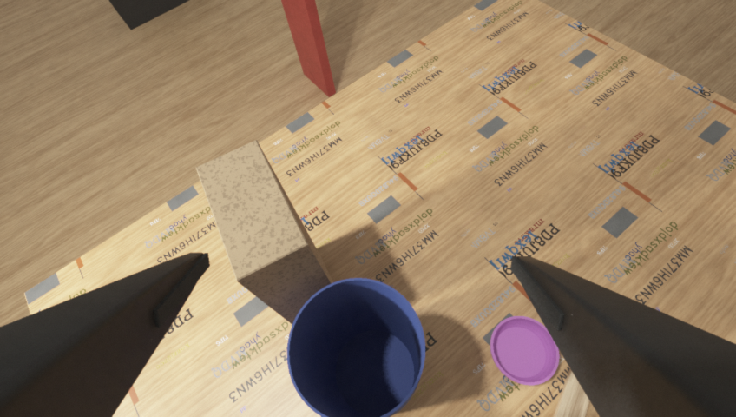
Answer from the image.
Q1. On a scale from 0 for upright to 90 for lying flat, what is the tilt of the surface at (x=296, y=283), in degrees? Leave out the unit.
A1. 0

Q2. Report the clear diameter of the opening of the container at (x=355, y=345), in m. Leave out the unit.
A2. 0.085

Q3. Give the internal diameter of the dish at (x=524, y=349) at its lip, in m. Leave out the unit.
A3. 0.057

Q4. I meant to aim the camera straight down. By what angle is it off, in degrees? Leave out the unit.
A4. 29

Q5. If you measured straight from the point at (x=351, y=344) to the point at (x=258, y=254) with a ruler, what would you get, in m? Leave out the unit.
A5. 0.203

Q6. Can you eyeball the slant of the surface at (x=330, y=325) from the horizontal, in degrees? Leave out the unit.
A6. 89

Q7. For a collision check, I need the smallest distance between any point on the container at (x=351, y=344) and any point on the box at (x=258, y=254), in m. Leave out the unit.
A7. 0.012

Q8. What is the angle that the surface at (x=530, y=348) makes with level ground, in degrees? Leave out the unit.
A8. 0

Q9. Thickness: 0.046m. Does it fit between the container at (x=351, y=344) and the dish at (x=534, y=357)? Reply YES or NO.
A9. YES

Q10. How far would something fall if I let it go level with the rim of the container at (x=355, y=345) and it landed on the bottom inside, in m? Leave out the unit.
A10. 0.155

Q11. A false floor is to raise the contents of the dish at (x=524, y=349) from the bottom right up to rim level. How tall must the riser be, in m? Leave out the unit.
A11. 0.015

